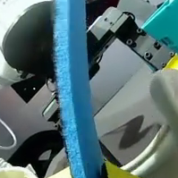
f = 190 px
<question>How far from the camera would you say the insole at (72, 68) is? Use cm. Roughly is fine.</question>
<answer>8 cm</answer>
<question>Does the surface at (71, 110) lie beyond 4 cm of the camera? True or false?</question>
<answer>true</answer>
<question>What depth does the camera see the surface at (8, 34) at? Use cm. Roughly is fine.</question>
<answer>13 cm</answer>
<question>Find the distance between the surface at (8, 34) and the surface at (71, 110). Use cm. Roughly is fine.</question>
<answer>9 cm</answer>
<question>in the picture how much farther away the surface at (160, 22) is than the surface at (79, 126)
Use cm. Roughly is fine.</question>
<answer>26 cm</answer>
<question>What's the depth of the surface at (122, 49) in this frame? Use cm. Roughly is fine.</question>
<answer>259 cm</answer>
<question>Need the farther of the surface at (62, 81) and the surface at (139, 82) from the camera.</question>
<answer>the surface at (139, 82)</answer>
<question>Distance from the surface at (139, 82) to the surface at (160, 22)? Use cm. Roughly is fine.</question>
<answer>39 cm</answer>
